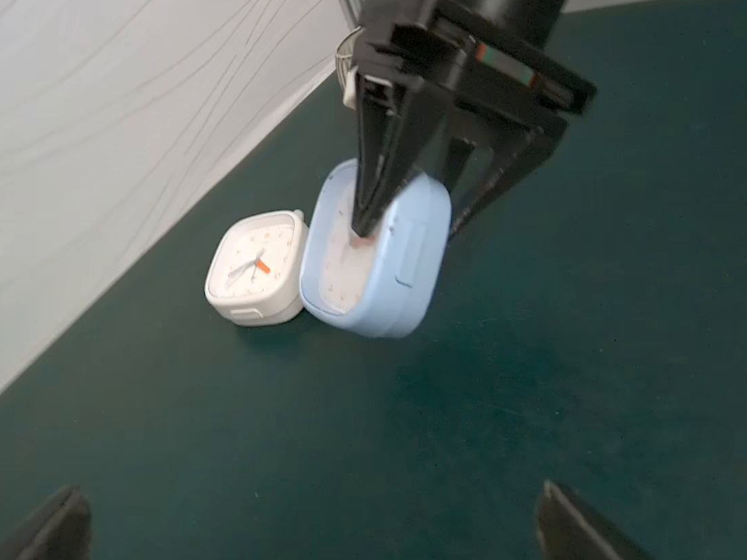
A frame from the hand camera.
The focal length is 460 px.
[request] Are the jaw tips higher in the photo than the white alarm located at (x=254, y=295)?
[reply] No.
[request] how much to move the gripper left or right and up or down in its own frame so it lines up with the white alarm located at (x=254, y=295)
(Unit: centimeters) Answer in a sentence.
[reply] Aligning the claw with the white alarm located at (x=254, y=295) in the end effector's frame takes 4.8 centimeters to the left and 9.9 centimeters down.
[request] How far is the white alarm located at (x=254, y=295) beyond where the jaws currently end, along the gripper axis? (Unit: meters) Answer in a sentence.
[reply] To be level with the white alarm located at (x=254, y=295), the gripper must still advance 0.248 meters.
